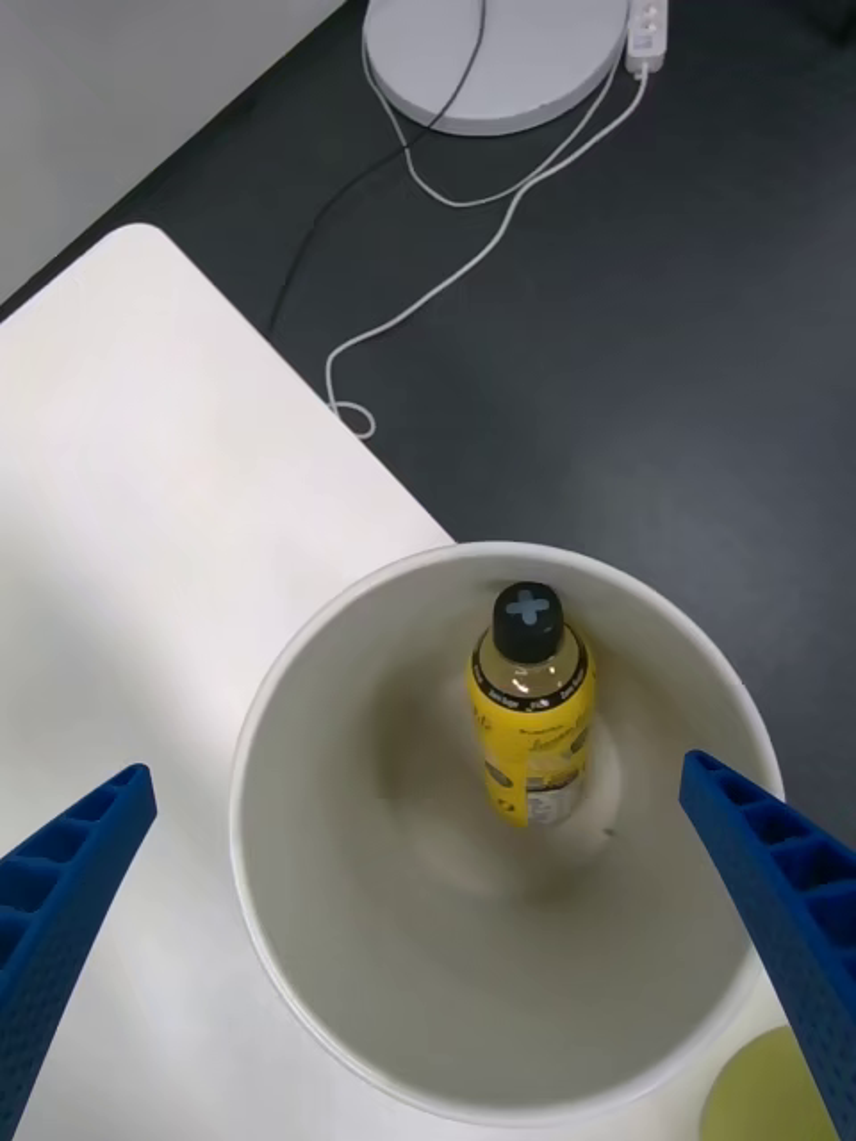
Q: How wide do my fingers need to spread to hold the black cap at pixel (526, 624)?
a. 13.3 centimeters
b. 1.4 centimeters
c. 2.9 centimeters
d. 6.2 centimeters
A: c.
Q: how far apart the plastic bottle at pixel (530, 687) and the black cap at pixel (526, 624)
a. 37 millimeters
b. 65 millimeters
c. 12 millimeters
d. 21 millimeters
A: a.
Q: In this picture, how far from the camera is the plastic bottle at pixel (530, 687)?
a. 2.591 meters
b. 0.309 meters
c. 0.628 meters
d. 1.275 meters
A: b.
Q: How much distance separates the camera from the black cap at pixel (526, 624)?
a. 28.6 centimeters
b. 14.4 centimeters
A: a.
